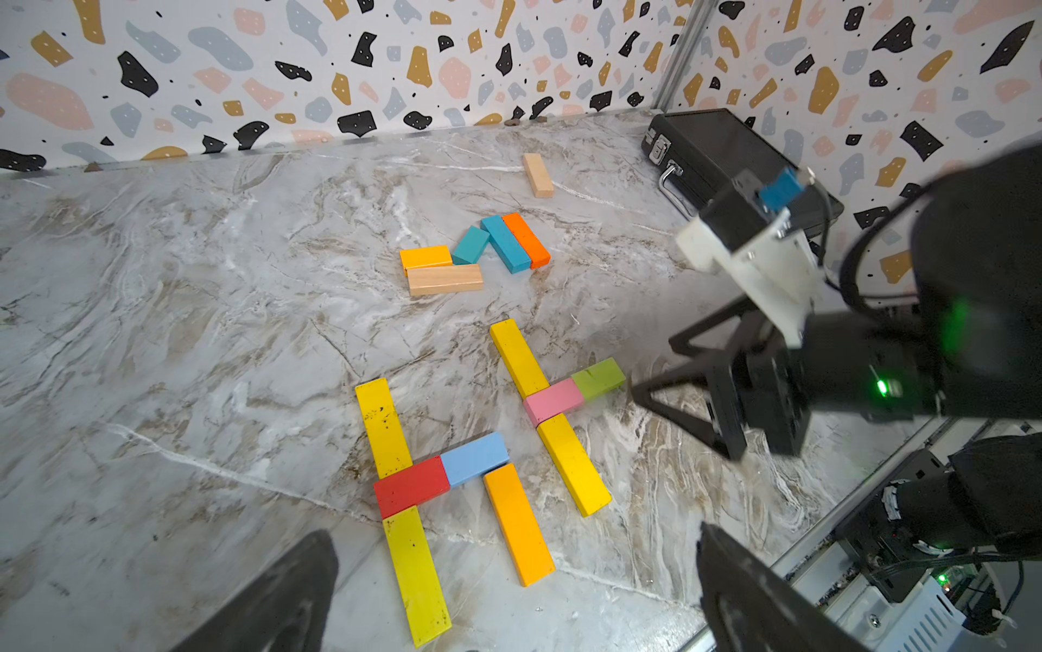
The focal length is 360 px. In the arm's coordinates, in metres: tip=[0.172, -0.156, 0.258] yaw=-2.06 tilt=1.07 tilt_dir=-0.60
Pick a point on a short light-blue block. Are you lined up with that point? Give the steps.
Short light-blue block: pixel (483, 453)
Going straight down, the gripper lands at: (454, 583)
Offset right in the image ~ 0.017 m
Offset up in the image ~ 0.096 m
Image right, in the arm's axes = (cos(yaw), sin(yaw)) = (cos(-2.06), sin(-2.06)) = (-0.470, -0.883)
Image up, in the arm's axes = (-sin(yaw), cos(yaw)) = (0.883, -0.470)
Move = offset right * image right + offset up * image up = 0.017 * (-0.470, -0.883) + 0.096 * (0.883, -0.470) = (0.077, -0.060) m
Target = tip + move = (0.172, -0.156) + (0.077, -0.060) = (0.249, -0.216) m
Distance to move = sqrt(0.077**2 + (-0.060)**2) = 0.098 m
Lined up (within 0.02 m)? 0.098 >= 0.02, so no
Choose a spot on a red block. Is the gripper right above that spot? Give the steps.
Red block: pixel (418, 483)
Going straight down, the gripper lands at: (454, 583)
Offset right in the image ~ -0.039 m
Offset up in the image ~ 0.069 m
Image right, in the arm's axes = (cos(yaw), sin(yaw)) = (cos(-2.06), sin(-2.06)) = (-0.470, -0.883)
Image up, in the arm's axes = (-sin(yaw), cos(yaw)) = (0.883, -0.470)
Move = offset right * image right + offset up * image up = -0.039 * (-0.470, -0.883) + 0.069 * (0.883, -0.470) = (0.079, 0.002) m
Target = tip + move = (0.172, -0.156) + (0.079, 0.002) = (0.251, -0.154) m
Distance to move = sqrt(0.079**2 + 0.002**2) = 0.079 m
Lined up (within 0.02 m)? 0.079 >= 0.02, so no
